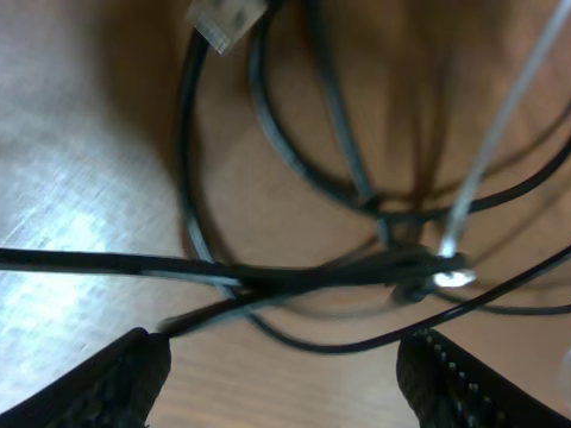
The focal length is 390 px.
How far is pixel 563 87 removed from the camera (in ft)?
0.48

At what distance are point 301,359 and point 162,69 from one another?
140mm

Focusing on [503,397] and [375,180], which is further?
[375,180]

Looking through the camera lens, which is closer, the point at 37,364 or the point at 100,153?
the point at 100,153

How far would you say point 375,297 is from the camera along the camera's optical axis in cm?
17.6

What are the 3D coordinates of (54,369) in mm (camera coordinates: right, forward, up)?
(-85, 141, -57)

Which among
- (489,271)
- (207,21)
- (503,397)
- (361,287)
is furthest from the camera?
(489,271)

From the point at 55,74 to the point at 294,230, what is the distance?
0.09 m

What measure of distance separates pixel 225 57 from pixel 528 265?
0.19m

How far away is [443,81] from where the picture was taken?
13.0 cm

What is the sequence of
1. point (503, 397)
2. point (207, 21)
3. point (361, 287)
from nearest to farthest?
1. point (503, 397)
2. point (207, 21)
3. point (361, 287)

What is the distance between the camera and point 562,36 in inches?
5.33

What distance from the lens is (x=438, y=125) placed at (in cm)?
13.8

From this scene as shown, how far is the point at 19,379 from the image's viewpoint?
138 millimetres

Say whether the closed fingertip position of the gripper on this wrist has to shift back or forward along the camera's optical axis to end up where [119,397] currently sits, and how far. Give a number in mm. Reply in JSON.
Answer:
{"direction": "back", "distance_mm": 17}

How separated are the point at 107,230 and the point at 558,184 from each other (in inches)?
7.50

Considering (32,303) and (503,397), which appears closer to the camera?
(503,397)

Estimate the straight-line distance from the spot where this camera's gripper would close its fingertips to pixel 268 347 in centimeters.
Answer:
8.0

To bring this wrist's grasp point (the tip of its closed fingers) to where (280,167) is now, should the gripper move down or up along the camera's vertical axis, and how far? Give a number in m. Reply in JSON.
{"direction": "up", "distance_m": 0.049}

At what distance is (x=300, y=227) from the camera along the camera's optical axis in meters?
0.14

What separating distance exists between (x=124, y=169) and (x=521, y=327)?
9.48 inches

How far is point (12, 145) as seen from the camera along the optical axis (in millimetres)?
100

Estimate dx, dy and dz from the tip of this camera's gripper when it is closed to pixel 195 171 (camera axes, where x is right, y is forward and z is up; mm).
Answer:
(-26, 23, 47)

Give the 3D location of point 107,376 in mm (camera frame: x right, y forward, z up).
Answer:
(-33, 72, -31)

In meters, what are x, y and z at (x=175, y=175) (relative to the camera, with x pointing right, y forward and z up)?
(-0.033, 0.117, 0.012)

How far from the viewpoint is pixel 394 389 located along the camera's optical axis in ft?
0.73

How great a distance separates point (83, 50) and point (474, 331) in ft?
0.74
